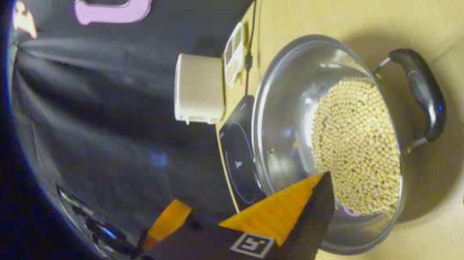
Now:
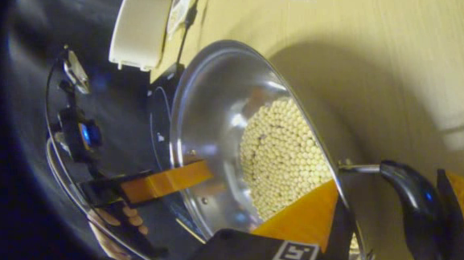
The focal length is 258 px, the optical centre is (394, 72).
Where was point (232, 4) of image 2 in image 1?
[281, 37]
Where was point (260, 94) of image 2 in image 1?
[323, 79]
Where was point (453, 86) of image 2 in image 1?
[443, 26]
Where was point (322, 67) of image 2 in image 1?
[363, 49]
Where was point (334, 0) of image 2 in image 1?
[358, 7]
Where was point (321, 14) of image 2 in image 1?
[352, 18]
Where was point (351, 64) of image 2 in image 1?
[380, 39]
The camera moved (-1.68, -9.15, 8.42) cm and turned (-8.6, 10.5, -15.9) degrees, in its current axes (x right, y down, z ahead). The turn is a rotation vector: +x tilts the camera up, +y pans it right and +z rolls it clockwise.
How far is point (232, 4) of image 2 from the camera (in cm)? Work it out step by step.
Match in image 1: (281, 37)
Lens distortion: too large to triangulate
Depth ≈ 31.8 cm
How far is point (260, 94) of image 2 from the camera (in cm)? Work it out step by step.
Match in image 1: (323, 79)
Lens distortion: too large to triangulate
Depth ≈ 22.7 cm
